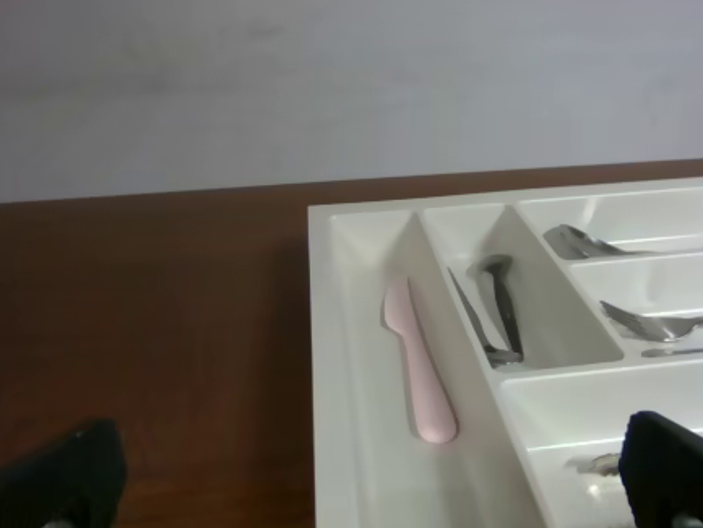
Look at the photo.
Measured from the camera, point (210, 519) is 271 mm away.
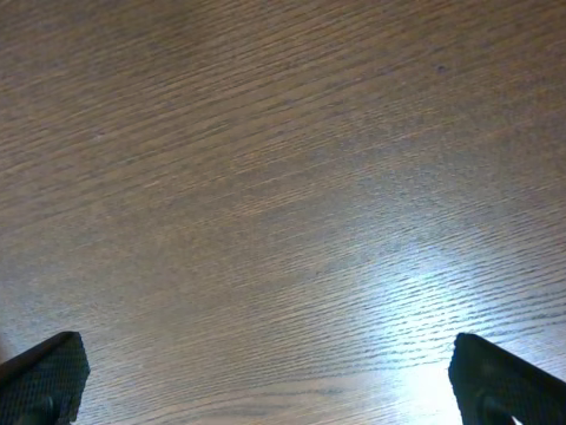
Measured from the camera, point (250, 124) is 200 mm away.
